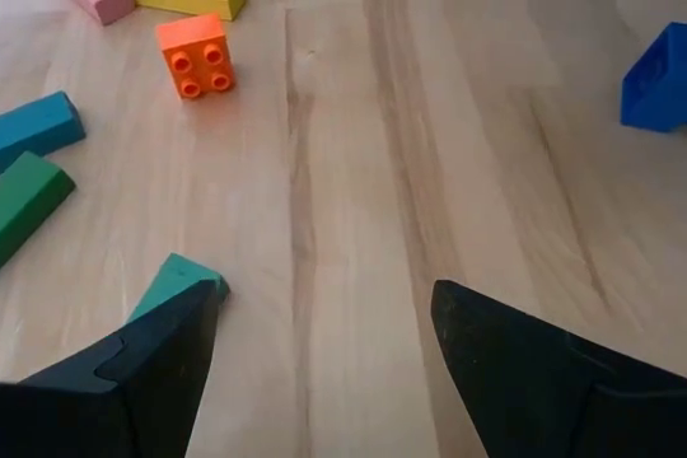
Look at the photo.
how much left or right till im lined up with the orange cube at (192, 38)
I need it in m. left 0.054 metres
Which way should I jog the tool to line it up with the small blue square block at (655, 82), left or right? right
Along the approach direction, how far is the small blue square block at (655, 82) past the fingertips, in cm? about 9.1 centimetres
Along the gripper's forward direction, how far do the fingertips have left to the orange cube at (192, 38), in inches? about 4.7 inches
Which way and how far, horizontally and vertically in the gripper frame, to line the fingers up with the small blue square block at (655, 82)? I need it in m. right 0.149 metres and up 0.057 metres
